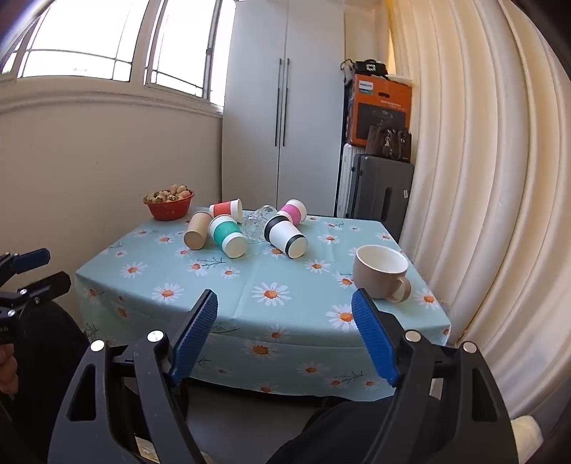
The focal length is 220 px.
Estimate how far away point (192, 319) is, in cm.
8.2
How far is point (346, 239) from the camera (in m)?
0.591
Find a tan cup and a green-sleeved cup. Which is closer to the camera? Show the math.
Tan cup: at (371, 271), depth: about 33.0 cm
Green-sleeved cup: at (225, 231), depth: about 46.6 cm
Depths: 33.0 < 46.6
Closer: tan cup
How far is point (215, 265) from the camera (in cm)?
44.0
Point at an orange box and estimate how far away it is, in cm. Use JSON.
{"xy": [377, 100], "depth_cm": 120.8}
